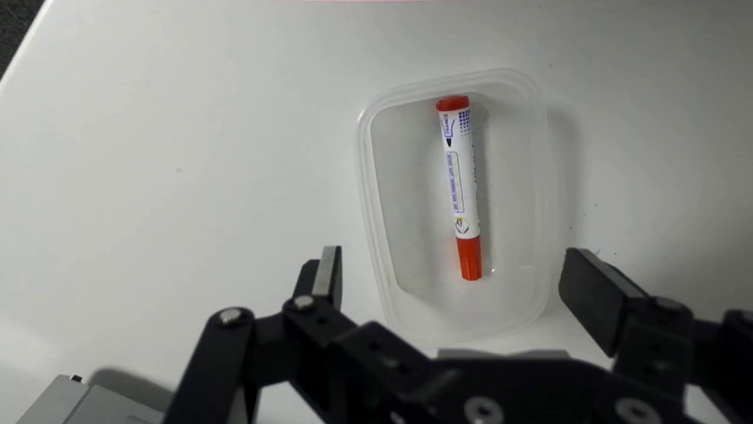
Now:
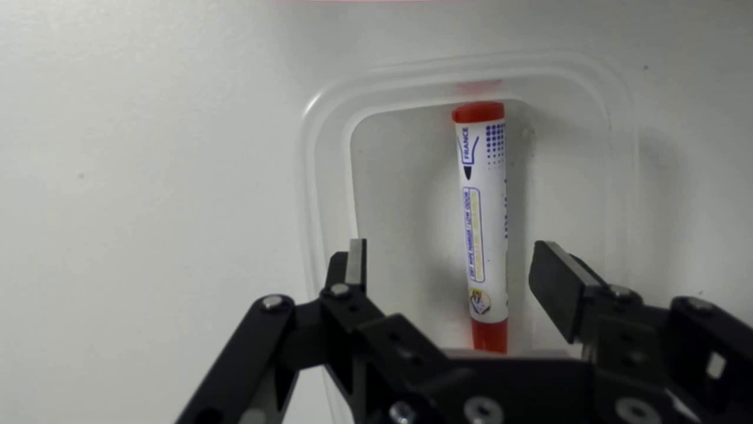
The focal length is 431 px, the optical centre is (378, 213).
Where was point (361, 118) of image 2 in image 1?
[376, 111]
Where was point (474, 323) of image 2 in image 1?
[458, 240]
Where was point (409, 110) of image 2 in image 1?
[407, 104]
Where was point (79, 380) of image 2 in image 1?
[186, 313]
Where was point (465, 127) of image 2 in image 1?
[445, 113]
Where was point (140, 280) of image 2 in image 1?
[228, 236]
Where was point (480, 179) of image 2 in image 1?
[457, 146]
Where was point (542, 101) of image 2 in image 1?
[492, 92]
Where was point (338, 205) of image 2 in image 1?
[364, 171]
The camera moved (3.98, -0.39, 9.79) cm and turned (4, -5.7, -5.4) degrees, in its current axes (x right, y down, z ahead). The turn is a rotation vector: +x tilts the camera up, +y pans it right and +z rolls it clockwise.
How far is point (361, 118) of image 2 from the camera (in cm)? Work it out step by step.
Match in image 1: (376, 111)
Lens distortion: small
With the camera's turn undone = (376, 111) rotated by (-4, 5.7, 5.4) degrees = (427, 144)
Parallax in x = 427 − 361 = 66 px
Pixels from centre = 427 − 378 = 49 px
Depth = (focal length × move right − pixels from centre × move ahead) ÷ parallax = (431 × 3.98 − 49 × 9.79) ÷ 66 = (1715.38 − 479.71) ÷ 66 = 1235.67 ÷ 66 = 18.7 cm
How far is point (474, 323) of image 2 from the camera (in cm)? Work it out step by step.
Match in image 1: (458, 240)
Lens distortion: small
With the camera's turn undone = (458, 240) rotated by (-4, 5.7, 5.4) degrees = (500, 281)
Parallax in y = 281 − 323 = -42 px
Pixels from centre = 281 − 213 = 68 px
Depth = (focal length × move down − pixels from centre × move ahead) ÷ parallax = (431 × (-0.39) − 68 × 9.79) ÷ (-42) = (-168.09 − 665.72) ÷ (-42) = -833.81 ÷ (-42) = 19.9 cm
